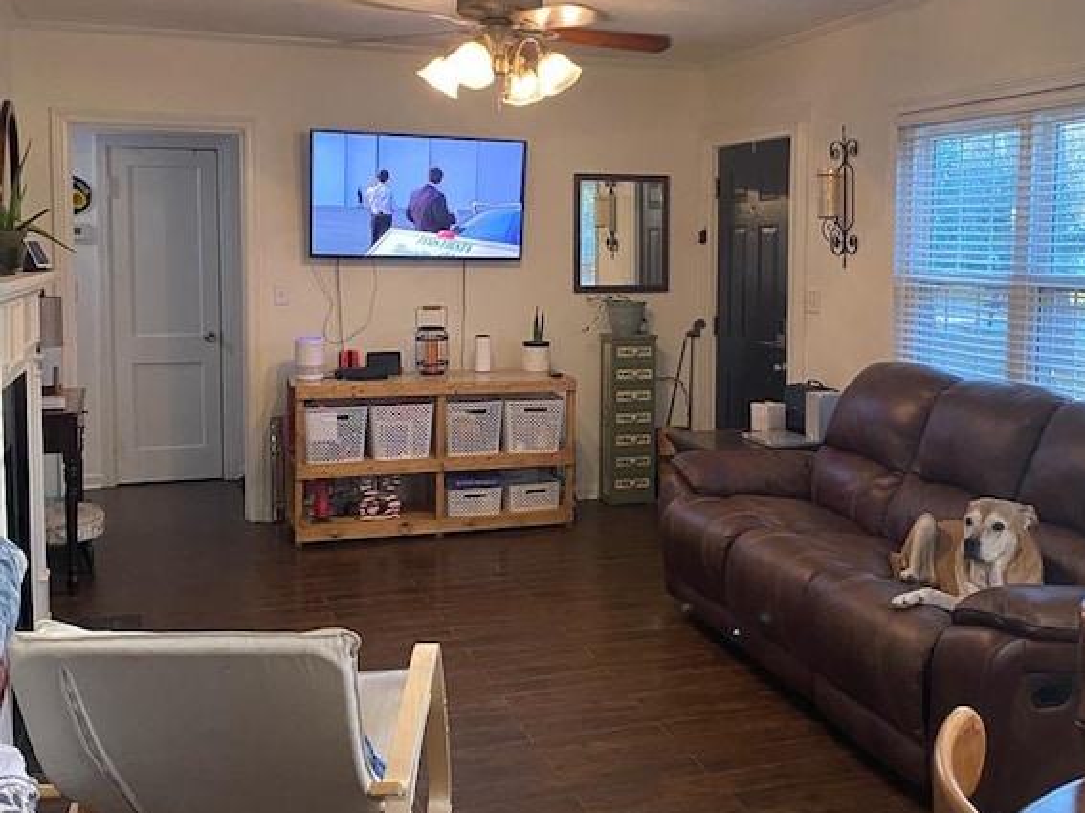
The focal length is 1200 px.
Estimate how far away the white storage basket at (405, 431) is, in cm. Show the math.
Edges: (368, 431), (433, 431)
Real size ≈ 33.8 cm
Apparent size = 433 - 368 = 65 px
Depth = focal length · real size / apparent size = 1200 · 33.8 / 65 = 624.0 cm
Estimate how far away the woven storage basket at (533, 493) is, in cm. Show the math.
Edges: (504, 497), (561, 492)
Real size ≈ 31.4 cm
Apparent size = √((561 - 504)² + (497 - 492)²) = 57 px
Depth = focal length · real size / apparent size = 1200 · 31.4 / 57 = 661.1 cm
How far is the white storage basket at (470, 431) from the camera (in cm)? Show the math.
Edges: (473, 399), (473, 456)
Real size ≈ 30.1 cm
Apparent size = 456 - 399 = 57 px
Depth = focal length · real size / apparent size = 1200 · 30.1 / 57 = 633.7 cm
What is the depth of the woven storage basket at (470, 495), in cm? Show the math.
Edges: (445, 496), (503, 496)
Real size ≈ 30.8 cm
Apparent size = 503 - 445 = 58 px
Depth = focal length · real size / apparent size = 1200 · 30.8 / 58 = 637.2 cm
